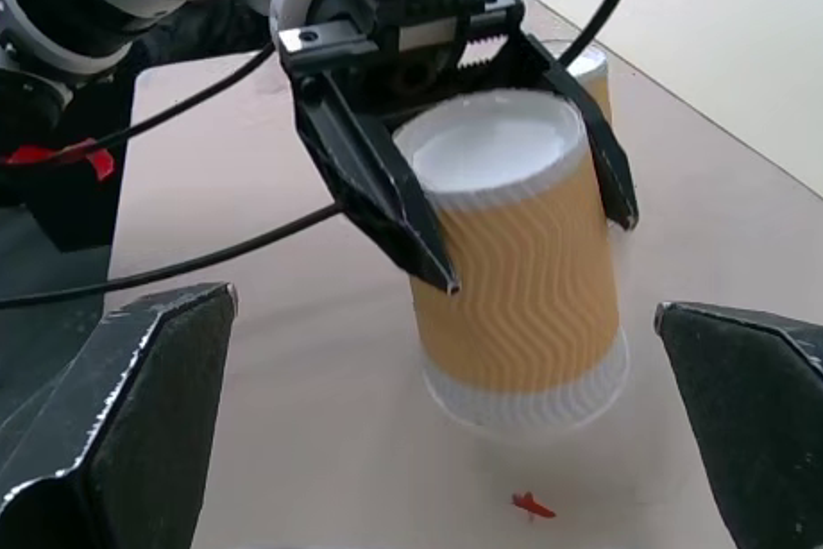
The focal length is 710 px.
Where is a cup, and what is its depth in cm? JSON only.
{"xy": [523, 349], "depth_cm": 21.5}
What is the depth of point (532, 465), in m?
0.263
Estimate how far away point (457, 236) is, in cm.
19.3
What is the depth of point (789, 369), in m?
0.073
